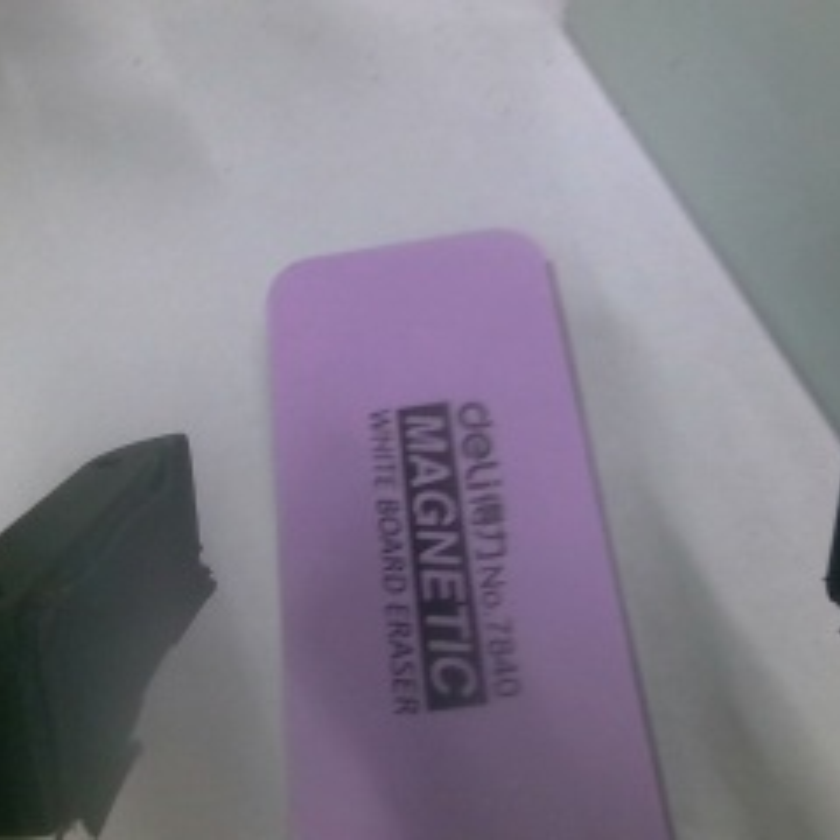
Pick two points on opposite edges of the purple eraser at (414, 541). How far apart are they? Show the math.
Real size ≈ 4.8 cm
Edges: (282, 547), (604, 534)
Size in the image = sqrt((604 - 282)^2 + (547 - 534)^2) = 322 px
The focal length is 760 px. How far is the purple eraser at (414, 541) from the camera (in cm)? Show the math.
Depth = focal length * real size / size in the image = 760 * 4.8 / 322 = 11.3 cm
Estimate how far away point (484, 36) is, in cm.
19.4
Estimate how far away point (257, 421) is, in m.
0.155
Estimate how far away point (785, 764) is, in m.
0.123
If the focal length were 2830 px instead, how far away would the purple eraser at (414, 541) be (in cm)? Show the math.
Depth = focal length * real size / size in the image = 2830 * 4.8 / 322 = 42.2 cm
